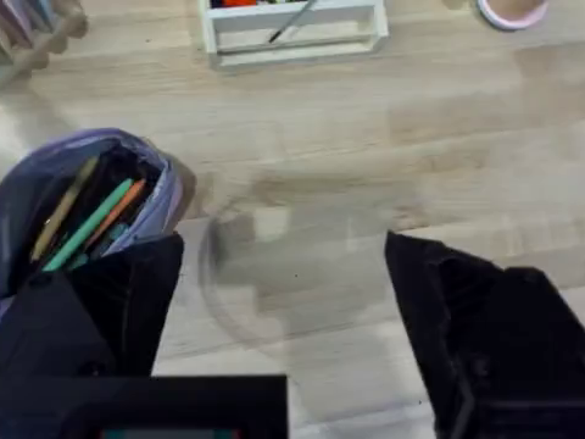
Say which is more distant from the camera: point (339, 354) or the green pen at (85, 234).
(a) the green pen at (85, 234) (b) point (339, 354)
b
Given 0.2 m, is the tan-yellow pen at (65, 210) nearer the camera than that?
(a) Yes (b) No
b
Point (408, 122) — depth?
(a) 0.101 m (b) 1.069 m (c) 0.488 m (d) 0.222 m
c
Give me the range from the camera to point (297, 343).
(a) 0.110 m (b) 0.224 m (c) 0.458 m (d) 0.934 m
c
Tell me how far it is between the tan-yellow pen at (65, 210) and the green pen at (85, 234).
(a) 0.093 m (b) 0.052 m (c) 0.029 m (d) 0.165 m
c
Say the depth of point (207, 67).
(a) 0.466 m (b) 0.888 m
a
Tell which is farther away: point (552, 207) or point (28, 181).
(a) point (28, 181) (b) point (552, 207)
b
